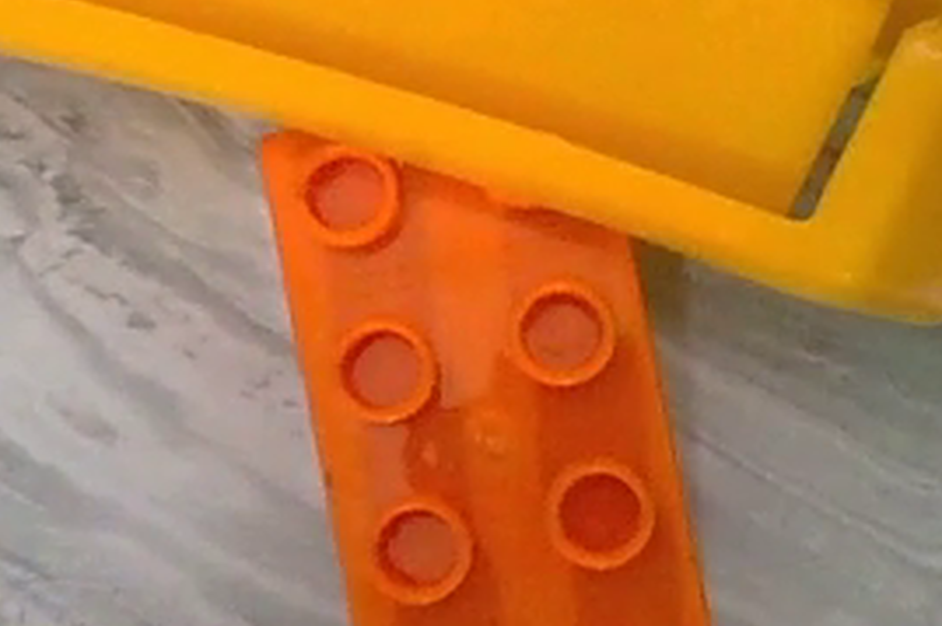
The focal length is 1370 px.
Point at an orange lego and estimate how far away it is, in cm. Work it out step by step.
Pixel: (467, 323)
Edges: (327, 481), (664, 414)
Span in the image = √((664 - 327)² + (481 - 414)²) = 344 px
Real span ≈ 3.0 cm
Depth = focal length × real span / span in the image = 1370 × 3.0 / 344 = 11.9 cm
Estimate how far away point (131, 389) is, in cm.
14.6
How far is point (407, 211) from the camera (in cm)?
12.3
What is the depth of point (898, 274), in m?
0.103
